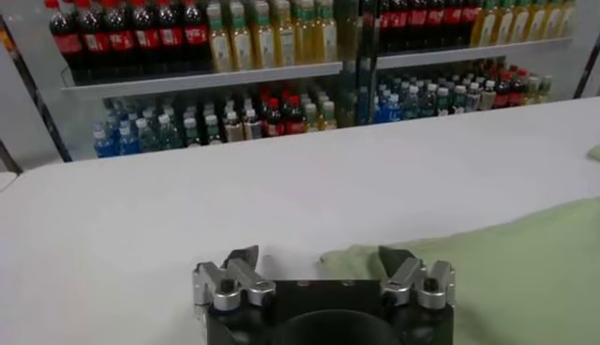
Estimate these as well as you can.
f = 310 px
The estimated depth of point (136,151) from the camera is 104 cm.
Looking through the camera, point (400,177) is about 32 cm away.
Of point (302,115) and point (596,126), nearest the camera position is point (596,126).
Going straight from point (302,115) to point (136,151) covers 59 cm.
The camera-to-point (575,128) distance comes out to 40 cm.
